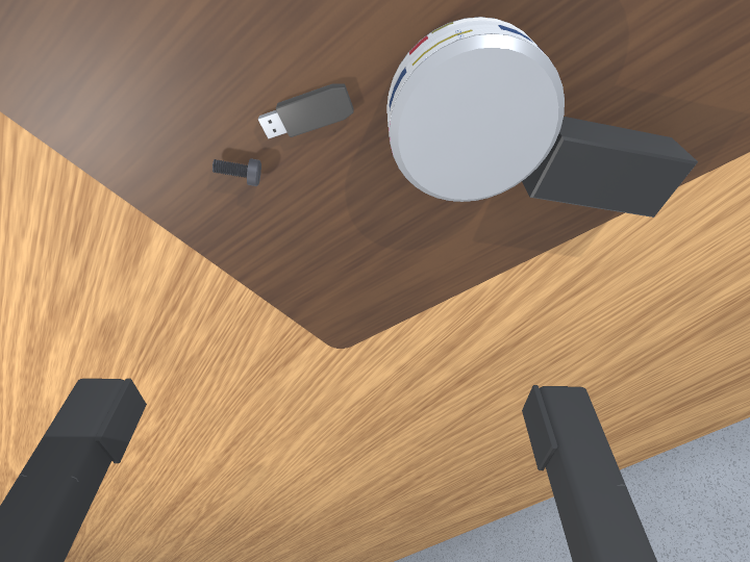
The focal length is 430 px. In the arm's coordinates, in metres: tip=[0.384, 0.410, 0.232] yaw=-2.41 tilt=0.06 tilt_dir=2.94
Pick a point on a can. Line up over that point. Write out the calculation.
Can: at (473, 109)
Going straight down, the gripper lands at: (346, 115)
Gap right in the picture: about 0.060 m
Gap up in the picture: about 0.016 m
Picture right, in the arm's axes = (cos(yaw), sin(yaw)) = (cos(-2.41), sin(-2.41)) = (-0.744, -0.668)
Picture up, in the arm's axes = (-sin(yaw), cos(yaw)) = (0.668, -0.744)
Move = gap right * picture right + gap up * picture up = 0.060 * (-0.744, -0.668) + 0.016 * (0.668, -0.744) = (-0.034, -0.052) m
New position = tip + move = (0.384, 0.410) + (-0.034, -0.052) = (0.350, 0.358) m
Distance to move = sqrt((-0.034)^2 + (-0.052)^2) = 0.062 m
Lined up already (within 0.02 m)? 0.062 >= 0.02, so no
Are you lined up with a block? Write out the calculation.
Block: at (610, 169)
Going straight down, the gripper lands at: (346, 115)
Gap right in the picture: about 0.141 m
Gap up in the picture: about -0.018 m
Picture right, in the arm's axes = (cos(yaw), sin(yaw)) = (cos(-2.41), sin(-2.41)) = (-0.744, -0.668)
Picture up, in the arm's axes = (-sin(yaw), cos(yaw)) = (0.668, -0.744)
Move = gap right * picture right + gap up * picture up = 0.141 * (-0.744, -0.668) + (-0.018) * (0.668, -0.744) = (-0.117, -0.081) m
New position = tip + move = (0.384, 0.410) + (-0.117, -0.081) = (0.267, 0.329) m
Distance to move = sqrt((-0.117)^2 + (-0.081)^2) = 0.142 m
Lined up (within 0.02 m)? 0.142 >= 0.02, so no
